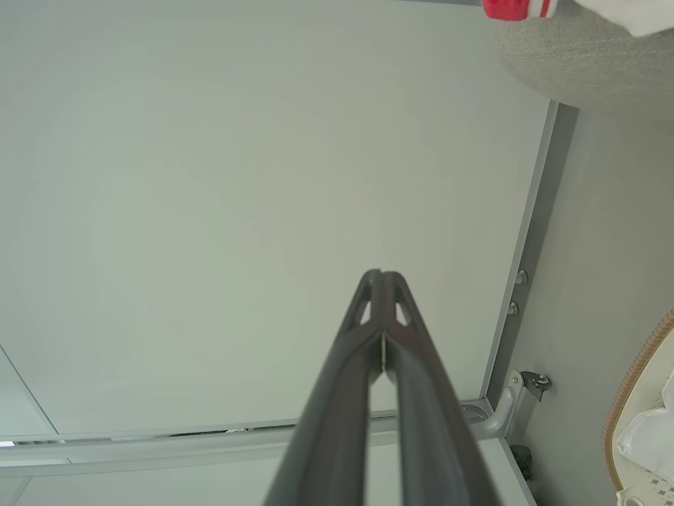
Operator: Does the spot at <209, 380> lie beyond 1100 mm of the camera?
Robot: No.
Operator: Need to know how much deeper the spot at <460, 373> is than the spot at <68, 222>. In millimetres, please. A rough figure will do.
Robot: 230
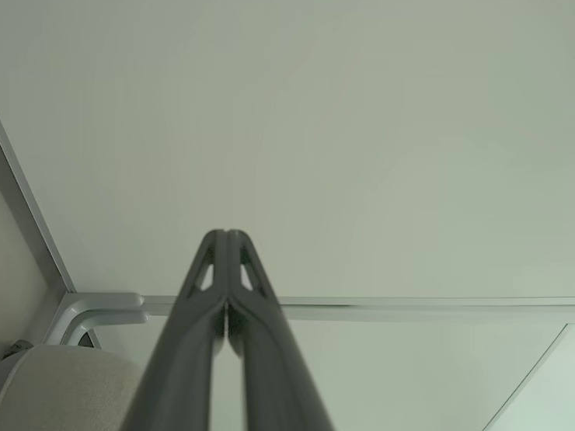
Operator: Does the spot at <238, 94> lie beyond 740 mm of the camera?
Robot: No.
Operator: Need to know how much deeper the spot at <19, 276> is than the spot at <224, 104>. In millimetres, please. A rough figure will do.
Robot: 135
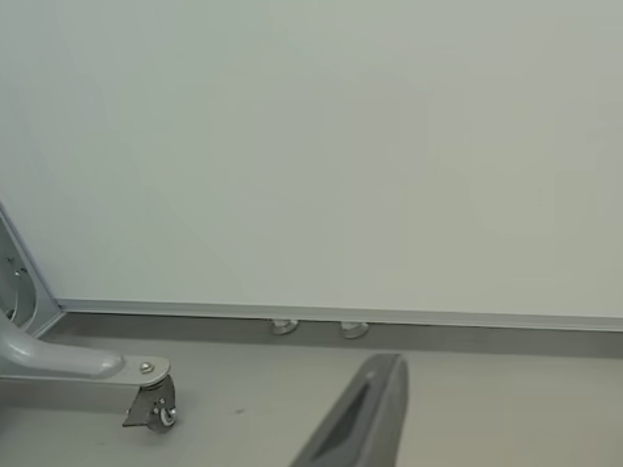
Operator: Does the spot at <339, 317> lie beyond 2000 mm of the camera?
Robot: No.
